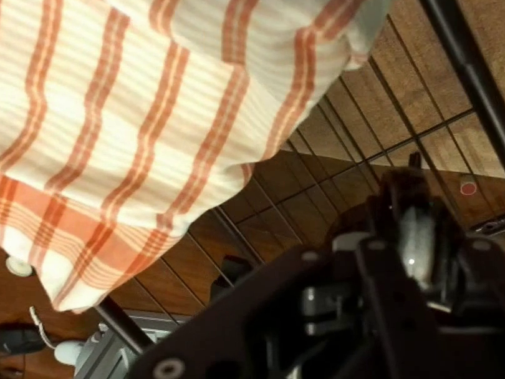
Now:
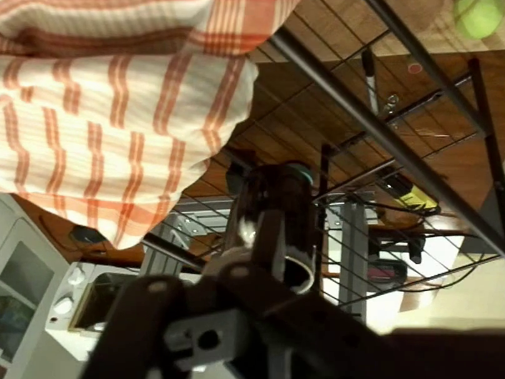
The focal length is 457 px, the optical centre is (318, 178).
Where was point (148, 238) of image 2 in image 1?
[108, 307]
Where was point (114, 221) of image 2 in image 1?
[70, 259]
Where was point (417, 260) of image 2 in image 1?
out of view
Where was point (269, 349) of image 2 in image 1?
on the gripper
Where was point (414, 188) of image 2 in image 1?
hidden
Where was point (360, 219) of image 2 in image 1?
hidden
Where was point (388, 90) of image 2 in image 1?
hidden
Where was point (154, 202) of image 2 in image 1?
[147, 227]
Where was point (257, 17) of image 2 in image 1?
out of view
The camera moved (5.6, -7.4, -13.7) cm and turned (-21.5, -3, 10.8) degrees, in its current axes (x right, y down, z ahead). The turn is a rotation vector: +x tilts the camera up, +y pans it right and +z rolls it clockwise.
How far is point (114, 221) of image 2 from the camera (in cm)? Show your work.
Match in image 1: (70, 259)
Lens distortion: small
Corrected for the turn = (70, 259) rotated by (21.5, 3, -10.8) degrees = (106, 128)
Shift in y = 128 − 221 = -93 px
Pixels from centre = 128 − 178 = -50 px
Depth = (focal length × move down − pixels from centre × move ahead) ÷ shift = (457 × (-7.4) − (-50) × (-13.7)) ÷ (-93) = (-3381.8 − 685) ÷ (-93) = -4066.8 ÷ (-93) = 43.7 cm
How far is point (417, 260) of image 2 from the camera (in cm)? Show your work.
Match in image 1: out of view, so can't triangulate
Estimated depth ≈ 105.0 cm
